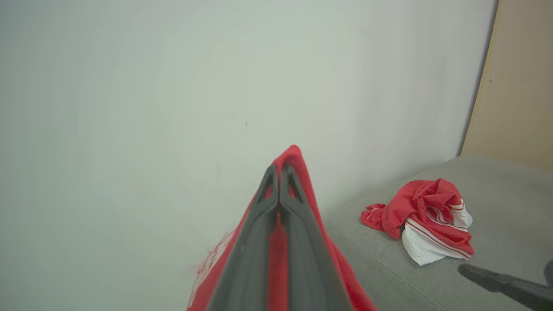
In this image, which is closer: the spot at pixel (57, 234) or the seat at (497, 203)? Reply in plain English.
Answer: The spot at pixel (57, 234), it seems.
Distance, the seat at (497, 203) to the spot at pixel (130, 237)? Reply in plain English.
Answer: About 39.5 in, straight-line.
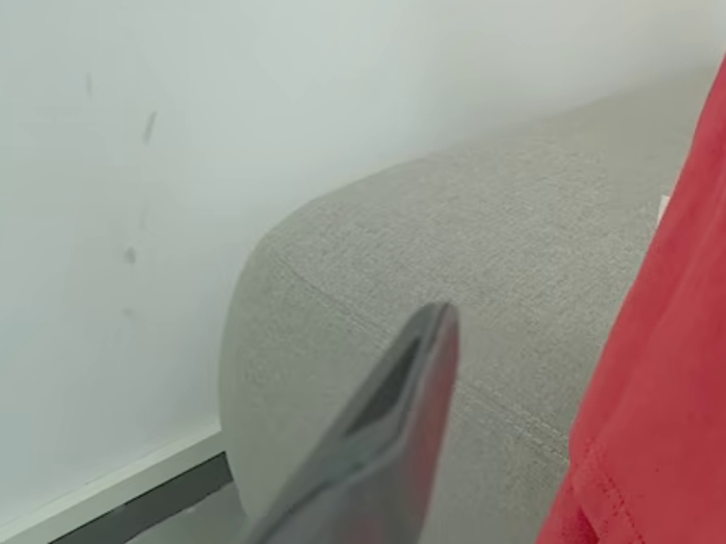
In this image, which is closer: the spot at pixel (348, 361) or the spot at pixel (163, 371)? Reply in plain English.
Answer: The spot at pixel (348, 361), it seems.
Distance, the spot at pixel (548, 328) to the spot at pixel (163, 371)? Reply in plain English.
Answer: About 15.5 in, straight-line.
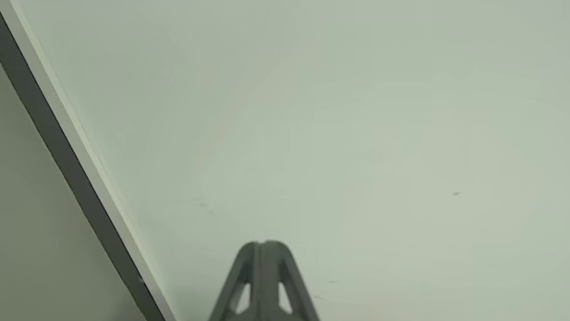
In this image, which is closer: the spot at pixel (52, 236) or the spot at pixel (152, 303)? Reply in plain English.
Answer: The spot at pixel (52, 236), it seems.
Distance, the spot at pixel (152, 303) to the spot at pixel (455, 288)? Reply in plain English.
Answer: About 21.1 in, straight-line.
